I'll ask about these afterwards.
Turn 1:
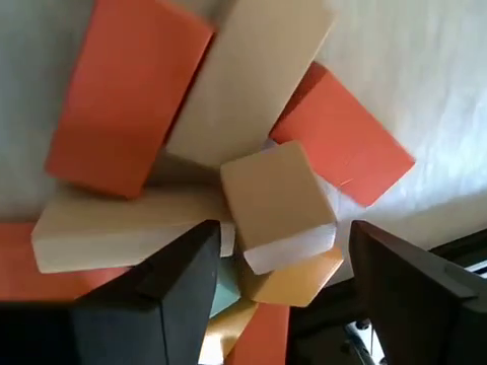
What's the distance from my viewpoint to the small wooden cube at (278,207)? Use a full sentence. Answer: The estimated depth of the small wooden cube at (278,207) from the camera is 9.3 cm.
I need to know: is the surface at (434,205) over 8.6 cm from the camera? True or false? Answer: True
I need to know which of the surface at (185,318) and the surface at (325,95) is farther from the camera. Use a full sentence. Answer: Comparing the surface at (325,95) and the surface at (185,318), the more distant object is the surface at (325,95).
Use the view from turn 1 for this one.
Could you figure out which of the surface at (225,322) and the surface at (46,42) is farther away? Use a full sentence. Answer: Checking the surface at (225,322) against the surface at (46,42), the farther from the camera turns out to be the surface at (225,322).
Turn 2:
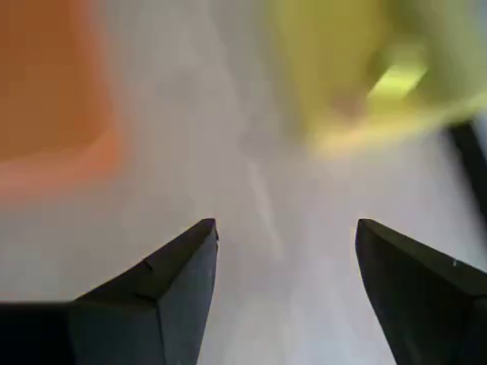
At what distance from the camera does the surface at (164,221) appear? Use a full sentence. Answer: The camera depth at the surface at (164,221) is 24.1 cm.
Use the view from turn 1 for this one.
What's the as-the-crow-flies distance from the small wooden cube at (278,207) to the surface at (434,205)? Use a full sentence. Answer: The distance of the small wooden cube at (278,207) from the surface at (434,205) is about 11.4 cm.
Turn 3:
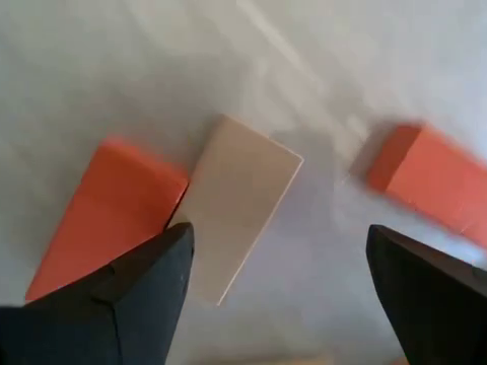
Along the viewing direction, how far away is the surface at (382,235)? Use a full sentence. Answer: From the lens, the surface at (382,235) is about 10.0 cm away.
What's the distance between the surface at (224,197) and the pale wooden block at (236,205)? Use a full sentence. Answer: Going straight from the surface at (224,197) to the pale wooden block at (236,205) covers 0.5 cm.
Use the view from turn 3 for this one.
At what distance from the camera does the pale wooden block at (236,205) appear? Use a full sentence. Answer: The depth of the pale wooden block at (236,205) is 11.2 cm.
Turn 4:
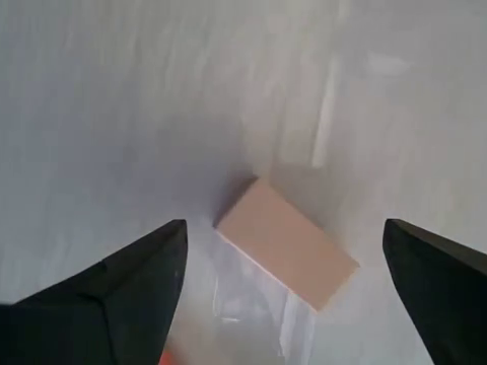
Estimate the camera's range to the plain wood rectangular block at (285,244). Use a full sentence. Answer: The depth of the plain wood rectangular block at (285,244) is 14.3 cm.
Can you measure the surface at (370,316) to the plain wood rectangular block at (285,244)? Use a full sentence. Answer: As the crow flies, the surface at (370,316) to the plain wood rectangular block at (285,244) is 6.4 cm.
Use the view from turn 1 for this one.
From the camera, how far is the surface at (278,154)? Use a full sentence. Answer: The depth of the surface at (278,154) is 10.1 cm.
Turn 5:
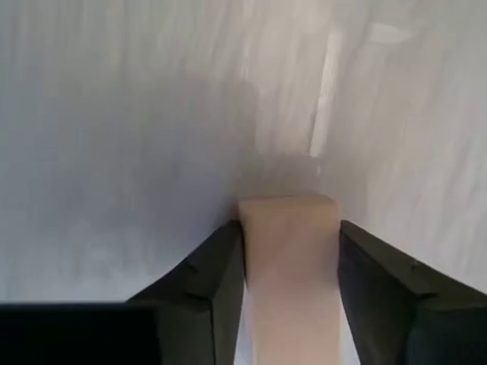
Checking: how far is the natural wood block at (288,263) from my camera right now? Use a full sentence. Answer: The camera is separated from the natural wood block at (288,263) by 9.9 cm.
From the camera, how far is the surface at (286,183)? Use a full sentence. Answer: From the lens, the surface at (286,183) is about 10.3 cm away.
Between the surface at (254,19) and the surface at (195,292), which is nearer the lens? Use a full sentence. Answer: Out of the surface at (195,292) and the surface at (254,19), closest to the camera is the surface at (195,292).
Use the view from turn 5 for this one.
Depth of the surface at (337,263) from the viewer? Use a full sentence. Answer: The z-distance from the camera to the surface at (337,263) is 9.4 cm.
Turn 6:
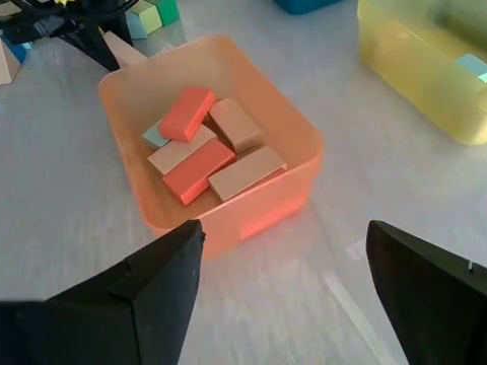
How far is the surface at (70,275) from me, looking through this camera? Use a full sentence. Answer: The surface at (70,275) has a depth from the camera of 26.2 cm.
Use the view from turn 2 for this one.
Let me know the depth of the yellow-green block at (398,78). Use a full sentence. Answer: The yellow-green block at (398,78) lies at roughly 25.0 cm from the camera.
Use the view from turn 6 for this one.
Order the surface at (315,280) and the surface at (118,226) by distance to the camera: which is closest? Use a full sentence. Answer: For the surface at (315,280) versus the surface at (118,226), closer to the camera is the surface at (315,280).
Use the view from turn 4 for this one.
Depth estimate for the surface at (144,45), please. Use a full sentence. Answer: The distance from the camera to the surface at (144,45) is 14.0 cm.
